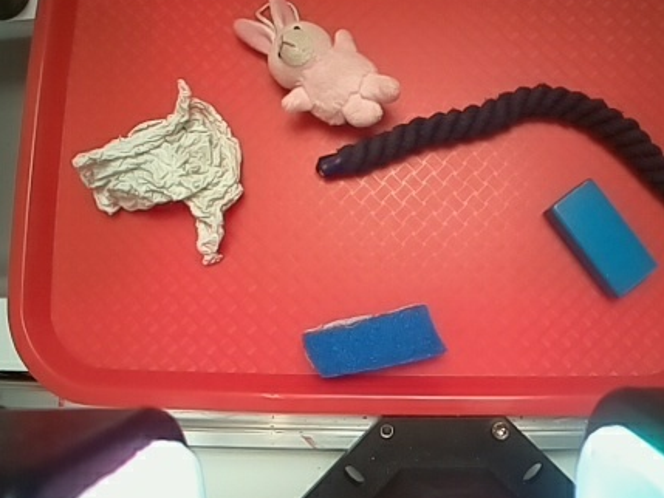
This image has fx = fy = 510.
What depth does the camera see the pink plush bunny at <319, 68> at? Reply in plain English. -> Estimated at 31.3 cm.
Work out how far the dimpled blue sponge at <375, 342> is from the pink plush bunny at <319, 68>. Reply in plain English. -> Somewhere around 16.9 cm.
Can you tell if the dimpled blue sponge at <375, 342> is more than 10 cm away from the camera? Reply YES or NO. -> YES.
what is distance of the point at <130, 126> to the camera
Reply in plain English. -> 34.8 cm.
